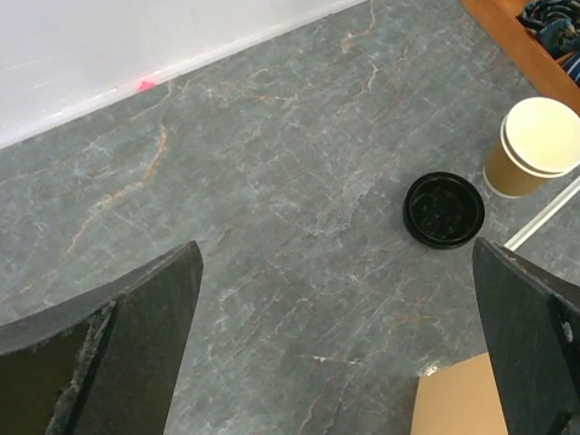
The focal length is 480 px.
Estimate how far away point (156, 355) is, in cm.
11.6
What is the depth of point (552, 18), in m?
0.62
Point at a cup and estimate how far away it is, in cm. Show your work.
Location: (541, 145)
Edges: (484, 168), (579, 119)
Apparent size = sqrt((579 - 484)^2 + (168 - 119)^2) = 107 px
Real size: about 11.4 cm
Depth = focal length * real size / apparent size = 480 * 11.4 / 107 = 51.1 cm
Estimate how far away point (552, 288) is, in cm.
10.4
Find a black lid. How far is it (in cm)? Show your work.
Location: (444, 204)
Edges: (407, 192), (479, 228)
Apparent size = sqrt((479 - 407)^2 + (228 - 192)^2) = 80 px
Real size: about 8.9 cm
Depth = focal length * real size / apparent size = 480 * 8.9 / 80 = 53.4 cm
